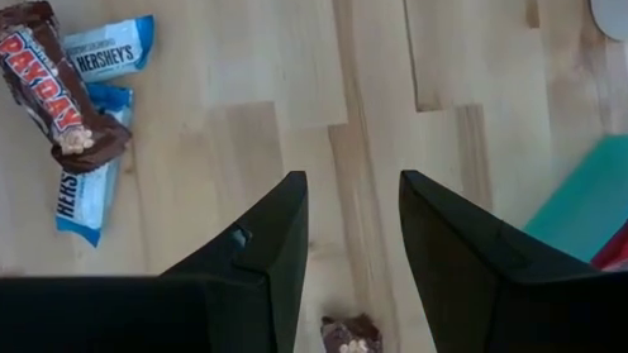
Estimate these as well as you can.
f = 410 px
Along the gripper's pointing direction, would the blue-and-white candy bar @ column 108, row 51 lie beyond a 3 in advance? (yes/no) Yes.
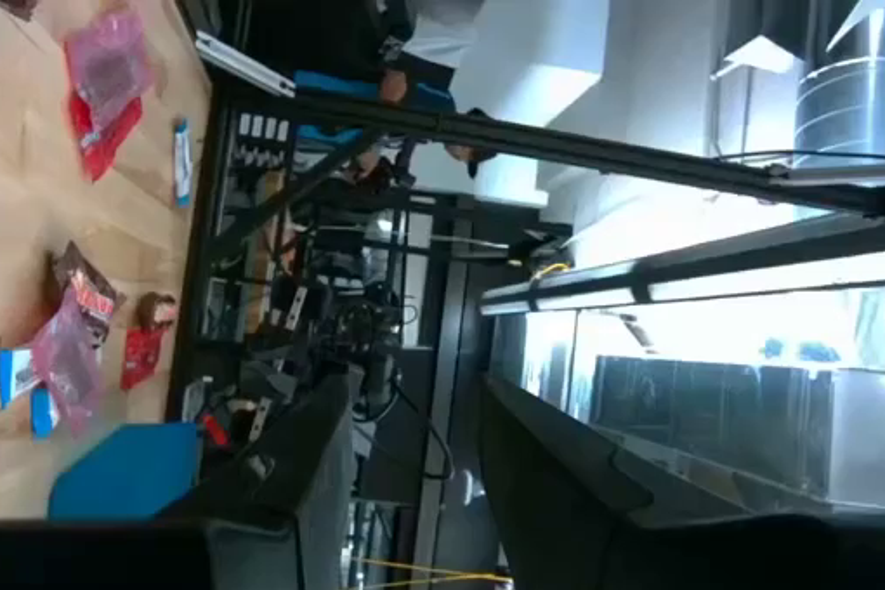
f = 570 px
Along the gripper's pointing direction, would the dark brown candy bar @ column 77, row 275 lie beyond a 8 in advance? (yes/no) Yes.
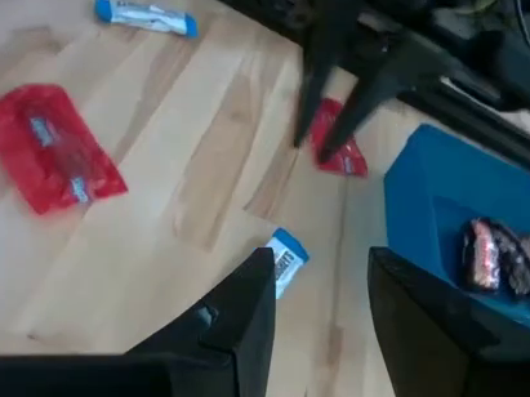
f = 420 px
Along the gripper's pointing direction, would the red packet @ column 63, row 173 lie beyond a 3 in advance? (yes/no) Yes.
